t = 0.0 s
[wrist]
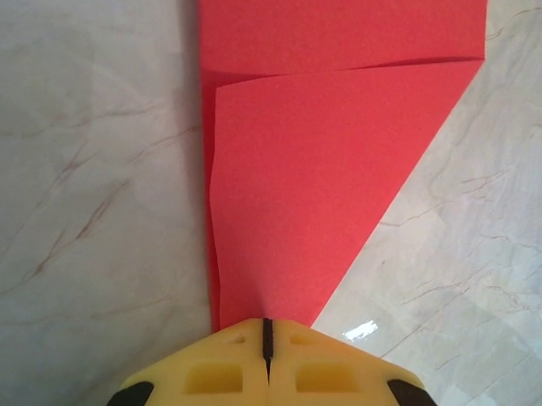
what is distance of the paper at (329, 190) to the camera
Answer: 94 millimetres
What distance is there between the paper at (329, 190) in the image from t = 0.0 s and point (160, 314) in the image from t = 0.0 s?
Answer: 49 millimetres
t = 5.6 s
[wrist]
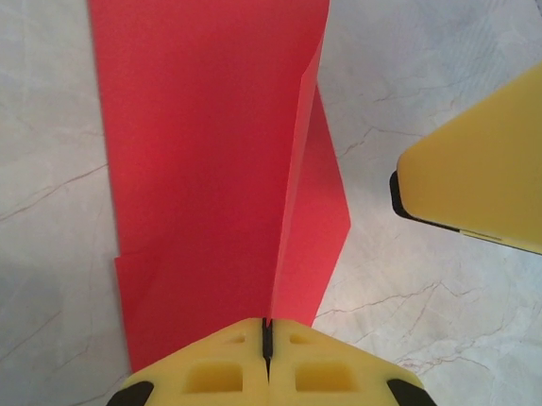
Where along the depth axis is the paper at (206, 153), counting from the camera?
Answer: 126 millimetres
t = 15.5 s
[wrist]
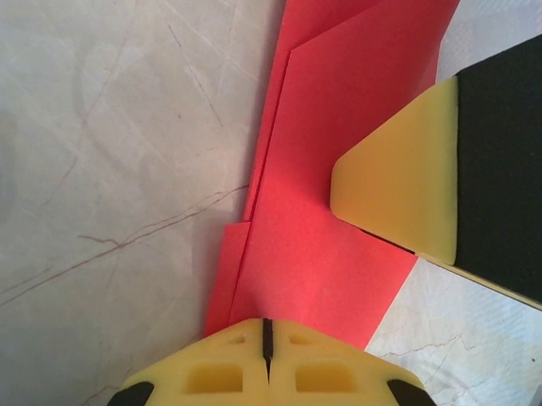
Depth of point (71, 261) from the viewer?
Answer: 65 millimetres
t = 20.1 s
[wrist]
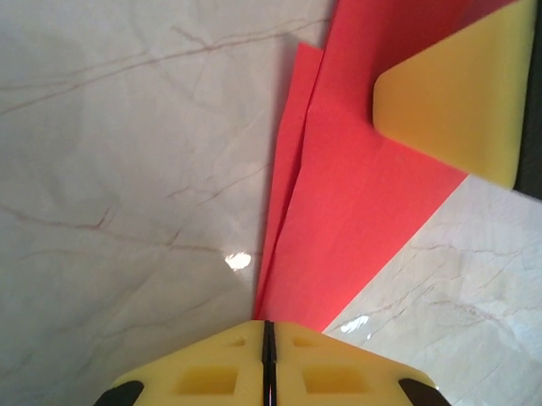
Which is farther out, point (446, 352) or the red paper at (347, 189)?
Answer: point (446, 352)
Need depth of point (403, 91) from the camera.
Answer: 88 millimetres
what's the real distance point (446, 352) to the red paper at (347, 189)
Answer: 113 millimetres
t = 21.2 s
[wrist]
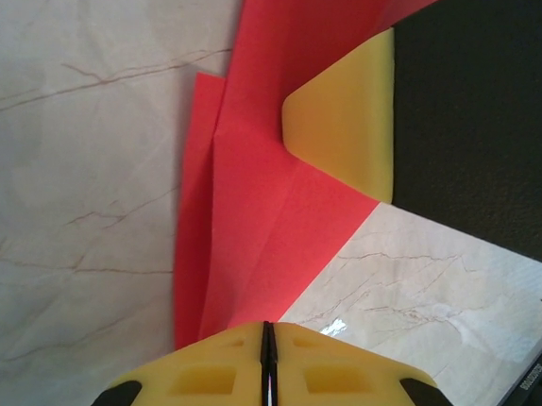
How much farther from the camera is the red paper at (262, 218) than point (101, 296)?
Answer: 25 millimetres
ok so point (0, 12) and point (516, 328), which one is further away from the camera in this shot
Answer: point (516, 328)
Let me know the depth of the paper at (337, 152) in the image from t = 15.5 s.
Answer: 108 millimetres
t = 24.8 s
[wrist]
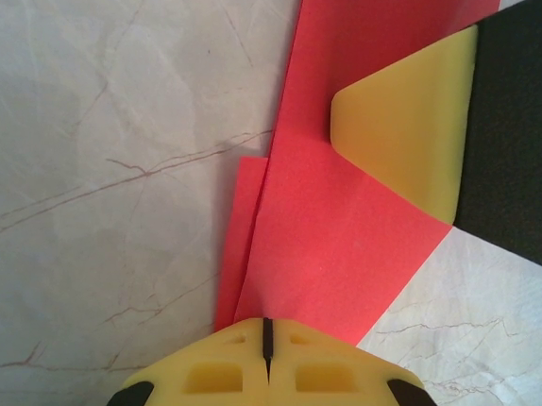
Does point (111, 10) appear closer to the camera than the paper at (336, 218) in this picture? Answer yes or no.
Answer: yes
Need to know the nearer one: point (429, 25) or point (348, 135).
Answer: point (348, 135)
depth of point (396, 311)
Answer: 133 millimetres
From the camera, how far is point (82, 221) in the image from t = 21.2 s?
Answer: 78 millimetres
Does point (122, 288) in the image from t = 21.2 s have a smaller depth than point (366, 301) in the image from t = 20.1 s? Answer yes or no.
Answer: yes
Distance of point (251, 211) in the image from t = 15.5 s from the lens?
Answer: 92 millimetres
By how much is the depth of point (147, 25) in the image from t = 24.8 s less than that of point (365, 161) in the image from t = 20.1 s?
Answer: 35 millimetres
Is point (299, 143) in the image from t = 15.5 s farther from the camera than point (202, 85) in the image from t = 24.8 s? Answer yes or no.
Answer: yes
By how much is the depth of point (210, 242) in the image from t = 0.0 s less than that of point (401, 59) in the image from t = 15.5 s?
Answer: 46 millimetres
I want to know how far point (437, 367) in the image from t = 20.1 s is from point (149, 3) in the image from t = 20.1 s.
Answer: 178 millimetres
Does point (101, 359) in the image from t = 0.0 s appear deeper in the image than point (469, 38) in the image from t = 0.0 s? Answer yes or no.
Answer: no
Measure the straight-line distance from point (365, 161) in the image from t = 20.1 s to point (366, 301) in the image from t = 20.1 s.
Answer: 48 millimetres
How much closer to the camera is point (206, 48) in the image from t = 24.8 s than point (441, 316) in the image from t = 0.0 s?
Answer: 75 millimetres
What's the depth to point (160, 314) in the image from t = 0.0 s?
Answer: 77 millimetres
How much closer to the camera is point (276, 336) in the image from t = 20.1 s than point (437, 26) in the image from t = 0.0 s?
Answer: 24 millimetres
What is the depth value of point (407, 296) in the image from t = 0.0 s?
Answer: 133 millimetres
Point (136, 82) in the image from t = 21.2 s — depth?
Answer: 80 millimetres
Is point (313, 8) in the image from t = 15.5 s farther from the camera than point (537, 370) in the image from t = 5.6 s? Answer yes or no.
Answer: no
